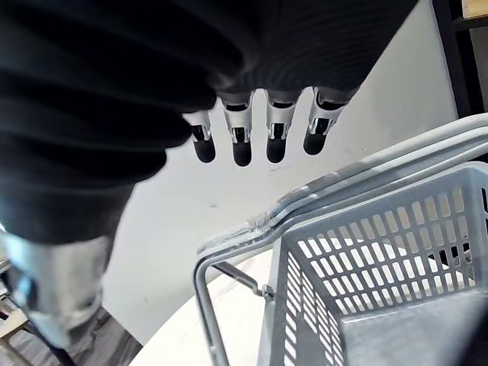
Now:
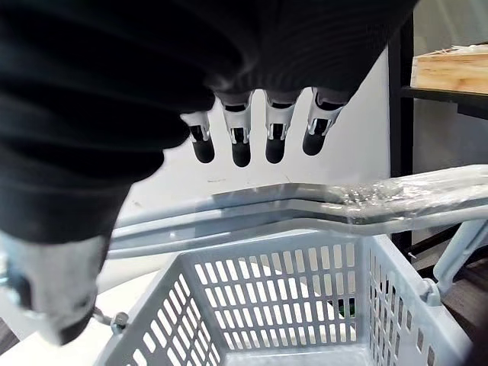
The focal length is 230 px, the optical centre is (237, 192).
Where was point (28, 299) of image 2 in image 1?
on the gripper
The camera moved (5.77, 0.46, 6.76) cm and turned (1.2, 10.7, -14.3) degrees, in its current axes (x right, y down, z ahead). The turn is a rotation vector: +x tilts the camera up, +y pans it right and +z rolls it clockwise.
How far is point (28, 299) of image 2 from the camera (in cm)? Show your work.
Same point in image 1: it moves with the camera, so can't triangulate
Estimated depth ≈ 8.0 cm
